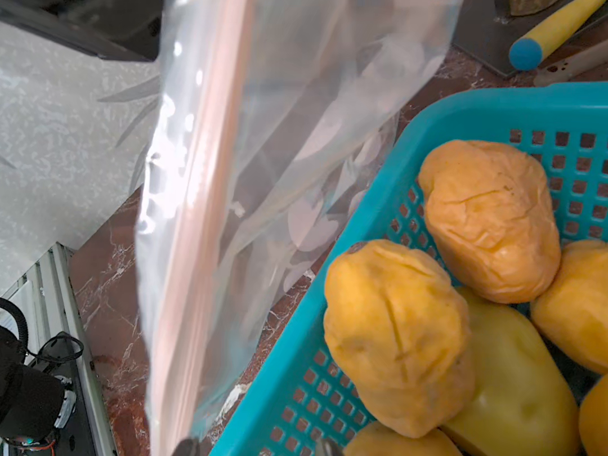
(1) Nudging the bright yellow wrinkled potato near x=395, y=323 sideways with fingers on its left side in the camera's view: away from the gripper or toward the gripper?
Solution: Away from the gripper.
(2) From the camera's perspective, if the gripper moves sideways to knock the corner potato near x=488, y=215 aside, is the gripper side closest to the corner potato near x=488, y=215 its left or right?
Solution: Right.
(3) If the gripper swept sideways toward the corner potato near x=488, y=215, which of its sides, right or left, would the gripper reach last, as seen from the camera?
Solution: Right.
